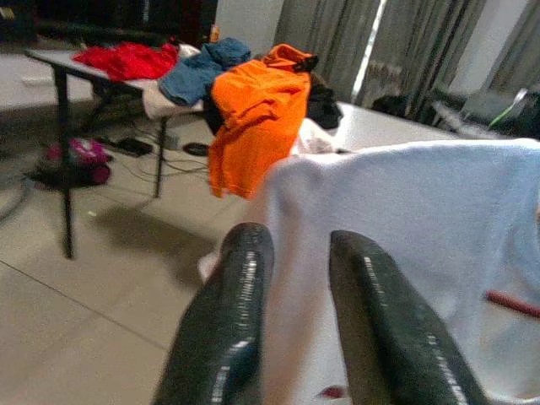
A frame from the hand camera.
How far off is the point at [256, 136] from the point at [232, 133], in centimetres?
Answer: It comes to 5.7 centimetres.
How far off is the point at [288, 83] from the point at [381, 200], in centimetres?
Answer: It comes to 70.8 centimetres.
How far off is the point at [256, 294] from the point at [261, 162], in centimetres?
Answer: It comes to 71.6 centimetres.
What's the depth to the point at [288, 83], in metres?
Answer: The depth is 0.812 metres.
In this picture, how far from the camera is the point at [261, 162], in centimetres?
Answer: It's about 77.5 centimetres away.
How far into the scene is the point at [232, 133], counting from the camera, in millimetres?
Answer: About 774 millimetres.
